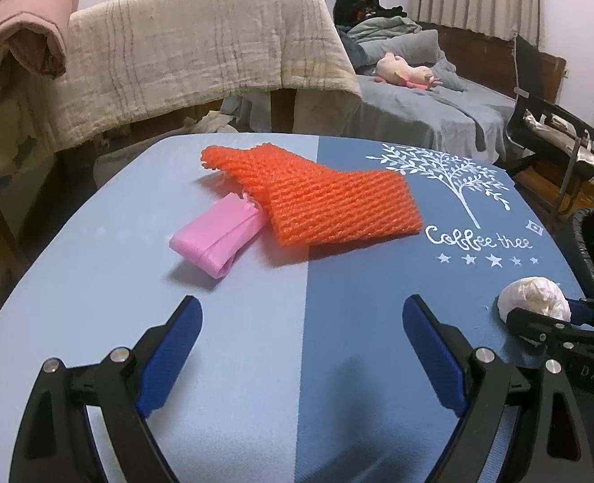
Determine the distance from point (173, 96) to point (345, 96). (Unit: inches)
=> Somewhere around 14.9 inches.
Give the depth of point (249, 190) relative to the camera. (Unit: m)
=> I'd say 0.229 metres.
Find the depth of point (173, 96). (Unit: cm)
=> Looks like 45.0 centimetres.
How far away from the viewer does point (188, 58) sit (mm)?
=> About 418 millimetres.
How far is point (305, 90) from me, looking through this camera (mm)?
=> 583 millimetres or so.
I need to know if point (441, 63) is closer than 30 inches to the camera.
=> No
